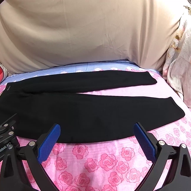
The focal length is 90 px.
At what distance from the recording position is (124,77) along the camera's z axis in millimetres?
410

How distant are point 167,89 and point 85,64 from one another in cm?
50.6

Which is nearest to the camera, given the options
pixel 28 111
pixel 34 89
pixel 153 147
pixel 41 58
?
pixel 153 147

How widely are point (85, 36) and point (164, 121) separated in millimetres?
507

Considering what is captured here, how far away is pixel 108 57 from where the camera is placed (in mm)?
528

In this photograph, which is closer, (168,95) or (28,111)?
(28,111)

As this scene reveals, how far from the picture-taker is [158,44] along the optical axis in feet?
1.348

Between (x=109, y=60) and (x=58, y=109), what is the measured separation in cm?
43.7

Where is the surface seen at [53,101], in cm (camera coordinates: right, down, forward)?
(-15.0, 2.1, 30.1)

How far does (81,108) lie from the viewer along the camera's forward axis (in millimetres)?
287

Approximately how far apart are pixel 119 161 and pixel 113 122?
11.5 centimetres

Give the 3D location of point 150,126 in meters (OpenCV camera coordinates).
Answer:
(0.176, 0.098, 0.241)

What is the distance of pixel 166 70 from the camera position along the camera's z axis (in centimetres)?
45.7

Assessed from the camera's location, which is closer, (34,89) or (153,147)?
(153,147)

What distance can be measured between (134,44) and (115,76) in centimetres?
26.7

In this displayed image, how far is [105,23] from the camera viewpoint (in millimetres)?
340

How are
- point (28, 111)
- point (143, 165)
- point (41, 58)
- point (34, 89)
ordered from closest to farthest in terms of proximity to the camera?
point (143, 165) → point (28, 111) → point (34, 89) → point (41, 58)

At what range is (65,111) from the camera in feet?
0.905

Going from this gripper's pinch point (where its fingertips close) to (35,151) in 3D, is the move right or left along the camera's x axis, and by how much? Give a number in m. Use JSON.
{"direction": "left", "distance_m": 0.057}

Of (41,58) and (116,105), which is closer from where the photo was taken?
(116,105)

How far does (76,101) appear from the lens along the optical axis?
0.307 m

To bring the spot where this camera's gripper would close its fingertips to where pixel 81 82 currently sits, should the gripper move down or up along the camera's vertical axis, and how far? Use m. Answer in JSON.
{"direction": "up", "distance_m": 0.098}

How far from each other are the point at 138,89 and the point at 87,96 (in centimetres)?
21.9

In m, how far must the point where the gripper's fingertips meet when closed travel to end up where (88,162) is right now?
0.133

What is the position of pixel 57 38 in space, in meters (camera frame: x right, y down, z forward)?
(-0.182, -0.277, 0.346)

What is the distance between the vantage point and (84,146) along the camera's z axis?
0.210 meters

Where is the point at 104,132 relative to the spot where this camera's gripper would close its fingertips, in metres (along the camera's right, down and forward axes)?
(0.020, 0.059, 0.106)
